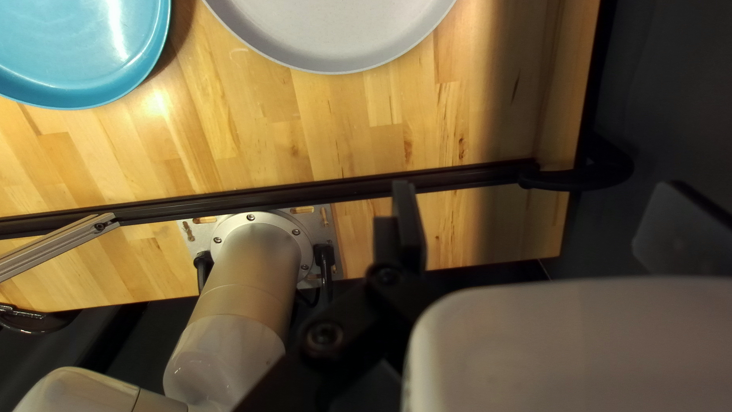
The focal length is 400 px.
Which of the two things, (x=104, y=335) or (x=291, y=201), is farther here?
(x=104, y=335)

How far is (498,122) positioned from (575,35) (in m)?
0.11

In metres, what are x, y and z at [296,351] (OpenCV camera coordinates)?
(-0.015, 0.033, 0.092)

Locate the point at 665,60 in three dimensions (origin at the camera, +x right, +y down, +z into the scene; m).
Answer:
(0.318, -0.150, 0.424)

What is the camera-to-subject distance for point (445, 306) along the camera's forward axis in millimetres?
76

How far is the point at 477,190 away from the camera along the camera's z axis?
47.8 centimetres

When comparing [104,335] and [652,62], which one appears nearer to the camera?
[652,62]

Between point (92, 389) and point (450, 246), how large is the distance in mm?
397

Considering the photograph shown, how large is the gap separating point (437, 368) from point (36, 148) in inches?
20.89

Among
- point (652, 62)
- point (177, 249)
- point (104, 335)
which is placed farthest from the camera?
point (104, 335)

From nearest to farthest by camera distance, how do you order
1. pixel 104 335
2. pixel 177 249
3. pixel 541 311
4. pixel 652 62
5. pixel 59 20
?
pixel 541 311 < pixel 59 20 < pixel 652 62 < pixel 177 249 < pixel 104 335

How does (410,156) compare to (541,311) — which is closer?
(541,311)

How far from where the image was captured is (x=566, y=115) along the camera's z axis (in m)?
0.43

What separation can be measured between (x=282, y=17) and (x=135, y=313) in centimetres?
70.0

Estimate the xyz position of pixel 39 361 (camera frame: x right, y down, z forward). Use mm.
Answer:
(-553, 270, 692)

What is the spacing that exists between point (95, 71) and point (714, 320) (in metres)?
0.48

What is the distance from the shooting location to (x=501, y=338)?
0.07 metres

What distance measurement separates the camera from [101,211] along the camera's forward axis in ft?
1.57

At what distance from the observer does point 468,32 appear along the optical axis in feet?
1.26

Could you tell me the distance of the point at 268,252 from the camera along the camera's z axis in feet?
1.41

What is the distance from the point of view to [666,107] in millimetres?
431

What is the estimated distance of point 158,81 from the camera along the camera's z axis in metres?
0.40

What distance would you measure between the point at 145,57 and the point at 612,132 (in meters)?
0.54
